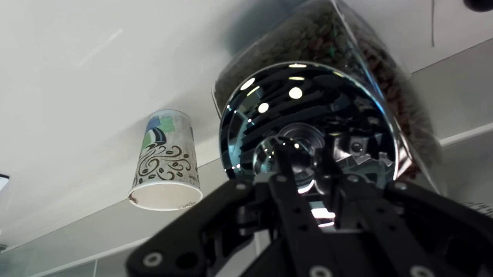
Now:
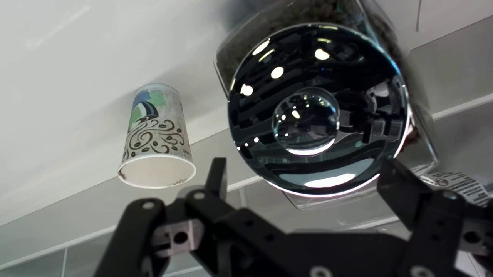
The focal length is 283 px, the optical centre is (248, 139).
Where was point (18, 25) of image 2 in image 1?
[39, 66]
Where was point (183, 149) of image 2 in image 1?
[189, 174]
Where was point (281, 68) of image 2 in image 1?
[266, 104]
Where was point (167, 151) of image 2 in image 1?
[172, 178]
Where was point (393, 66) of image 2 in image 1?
[377, 105]
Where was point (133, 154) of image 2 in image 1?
[140, 181]
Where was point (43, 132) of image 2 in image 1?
[69, 155]
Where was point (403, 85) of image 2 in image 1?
[390, 121]
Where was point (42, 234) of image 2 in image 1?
[76, 244]
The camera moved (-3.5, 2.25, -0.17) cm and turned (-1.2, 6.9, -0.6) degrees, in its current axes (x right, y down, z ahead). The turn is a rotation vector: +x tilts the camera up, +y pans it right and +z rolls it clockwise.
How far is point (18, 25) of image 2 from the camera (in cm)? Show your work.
In image 1: (39, 66)
Lens distortion: small
Without the rotation = (39, 66) rotated by (1.2, -6.9, 0.6) degrees = (-20, 49)
Shift in x = -20 - 18 = -38 px
Pixels from centre = -20 - 248 = -268 px
Depth = (focal length × move right - pixels from centre × move ahead) / shift = (283 × (-3.5) - (-268) × (-0.17)) / (-38) = (-990.5 - 45.56) / (-38) = -1036.06 / (-38) = 27.3 cm
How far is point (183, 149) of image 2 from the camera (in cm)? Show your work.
In image 1: (189, 174)
Lens distortion: small
Without the rotation = (189, 174) rotated by (1.2, -6.9, 0.6) degrees = (152, 168)
Shift in x = 152 - 183 = -31 px
Pixels from centre = 152 - 248 = -96 px
Depth = (focal length × move right - pixels from centre × move ahead) / shift = (283 × (-3.5) - (-96) × (-0.17)) / (-31) = (-990.5 - 16.32) / (-31) = -1006.82 / (-31) = 32.5 cm
